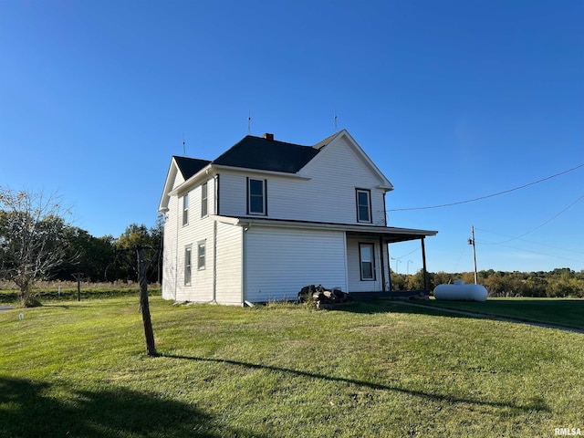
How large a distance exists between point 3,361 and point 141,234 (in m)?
45.3

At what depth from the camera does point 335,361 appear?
6426mm

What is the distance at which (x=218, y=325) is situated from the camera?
9.72m

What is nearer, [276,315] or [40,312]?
[276,315]

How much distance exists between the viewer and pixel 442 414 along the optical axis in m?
4.70

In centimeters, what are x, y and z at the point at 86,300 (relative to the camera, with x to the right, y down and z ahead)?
(-1333, 529, 2606)

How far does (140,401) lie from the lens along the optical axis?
510cm

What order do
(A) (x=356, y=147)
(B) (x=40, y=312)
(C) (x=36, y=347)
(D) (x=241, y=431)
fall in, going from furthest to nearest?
(A) (x=356, y=147)
(B) (x=40, y=312)
(C) (x=36, y=347)
(D) (x=241, y=431)

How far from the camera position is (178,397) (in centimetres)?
522

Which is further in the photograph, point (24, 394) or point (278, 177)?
point (278, 177)

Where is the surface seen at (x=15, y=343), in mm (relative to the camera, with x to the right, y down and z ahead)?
(-6449, 2900, 9367)

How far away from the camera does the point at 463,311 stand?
12711mm

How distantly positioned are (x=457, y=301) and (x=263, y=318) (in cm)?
1037

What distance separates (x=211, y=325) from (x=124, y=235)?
45230mm

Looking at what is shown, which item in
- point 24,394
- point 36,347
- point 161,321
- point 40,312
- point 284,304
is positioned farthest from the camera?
point 40,312

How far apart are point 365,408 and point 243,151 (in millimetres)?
14820

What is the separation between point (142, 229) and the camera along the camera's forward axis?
5234 centimetres

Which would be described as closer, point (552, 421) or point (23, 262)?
point (552, 421)

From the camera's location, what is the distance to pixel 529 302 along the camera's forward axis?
1828 centimetres

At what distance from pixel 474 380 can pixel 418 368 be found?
0.79 meters

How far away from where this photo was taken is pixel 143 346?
305 inches

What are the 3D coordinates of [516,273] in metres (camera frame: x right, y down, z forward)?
(27.94, 6.74, 49.97)

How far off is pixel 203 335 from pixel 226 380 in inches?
118
